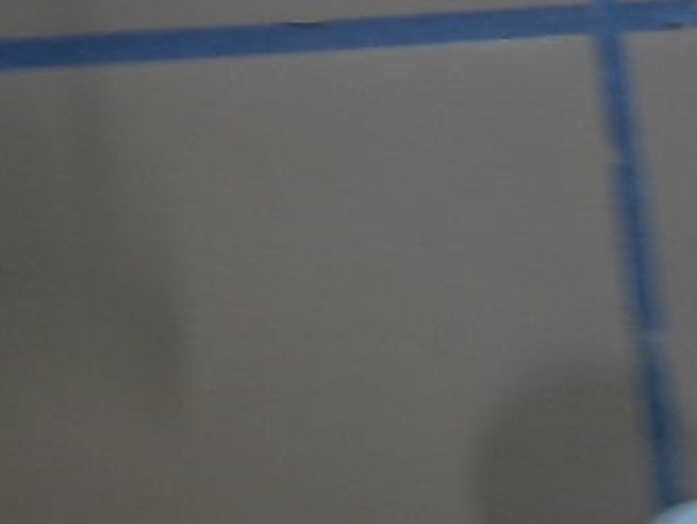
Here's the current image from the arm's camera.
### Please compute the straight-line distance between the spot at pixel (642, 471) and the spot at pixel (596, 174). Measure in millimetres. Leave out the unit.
103

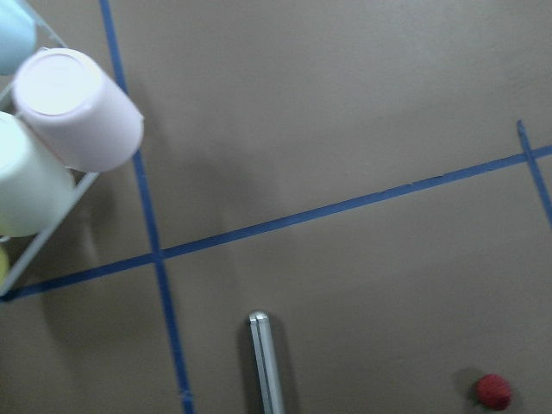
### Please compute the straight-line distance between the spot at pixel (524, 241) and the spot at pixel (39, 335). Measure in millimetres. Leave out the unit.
485

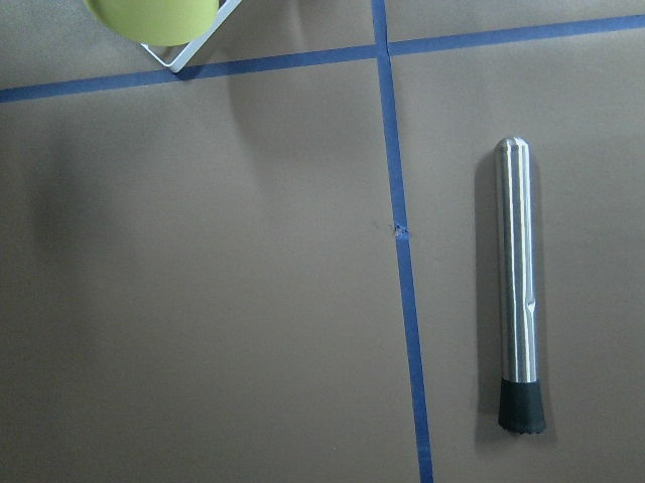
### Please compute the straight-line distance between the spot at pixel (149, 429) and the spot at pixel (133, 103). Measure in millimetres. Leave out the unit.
247

